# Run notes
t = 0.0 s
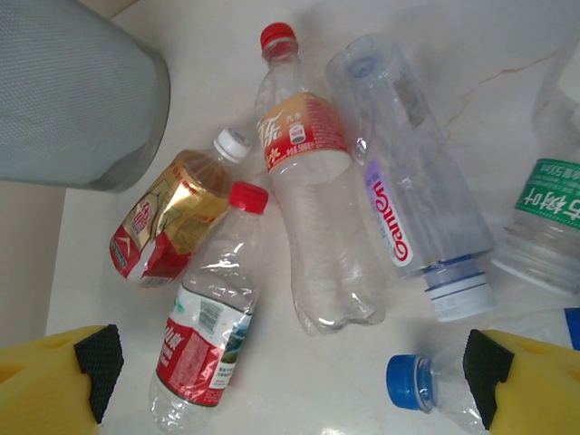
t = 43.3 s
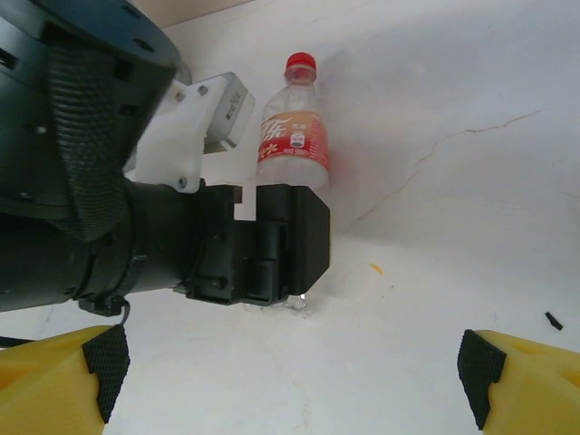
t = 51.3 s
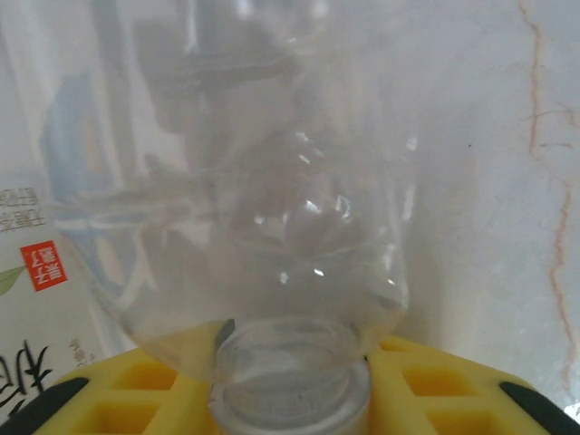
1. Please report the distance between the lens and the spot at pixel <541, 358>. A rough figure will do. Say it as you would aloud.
Eighty millimetres
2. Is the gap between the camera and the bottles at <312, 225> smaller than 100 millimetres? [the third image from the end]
No
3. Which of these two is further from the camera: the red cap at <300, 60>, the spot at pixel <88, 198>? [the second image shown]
The red cap at <300, 60>
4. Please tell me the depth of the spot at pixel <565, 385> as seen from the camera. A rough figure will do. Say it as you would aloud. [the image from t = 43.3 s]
Sixty-three millimetres
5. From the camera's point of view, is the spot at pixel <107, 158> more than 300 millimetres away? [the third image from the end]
Yes
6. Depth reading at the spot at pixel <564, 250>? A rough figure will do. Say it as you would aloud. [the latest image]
Seventy-six millimetres
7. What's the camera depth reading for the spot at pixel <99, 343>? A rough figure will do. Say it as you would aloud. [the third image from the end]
Eighty-five millimetres
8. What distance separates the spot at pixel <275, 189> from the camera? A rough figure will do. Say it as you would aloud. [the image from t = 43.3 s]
One hundred ninety millimetres
